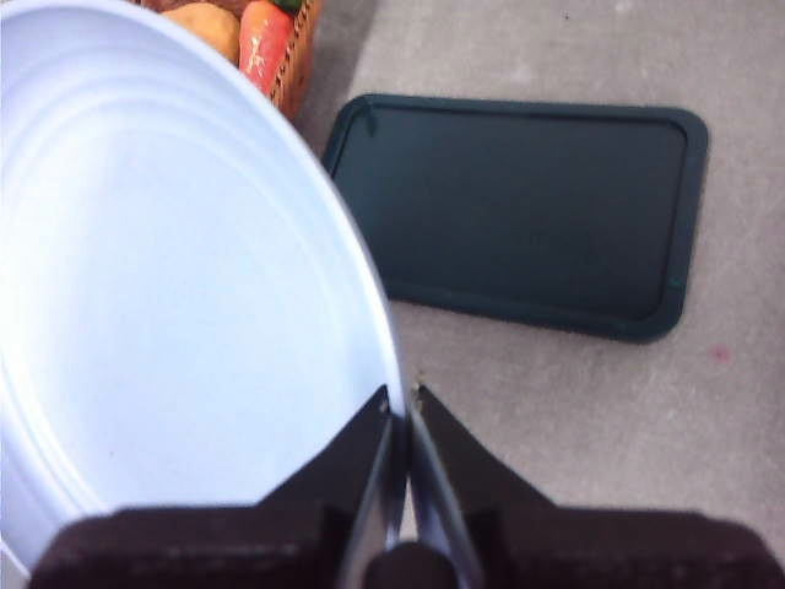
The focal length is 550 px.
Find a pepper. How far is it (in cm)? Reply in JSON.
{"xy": [265, 25], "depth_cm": 41.3}
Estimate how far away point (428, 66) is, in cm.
45.0
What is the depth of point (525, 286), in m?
0.363
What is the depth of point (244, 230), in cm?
15.9
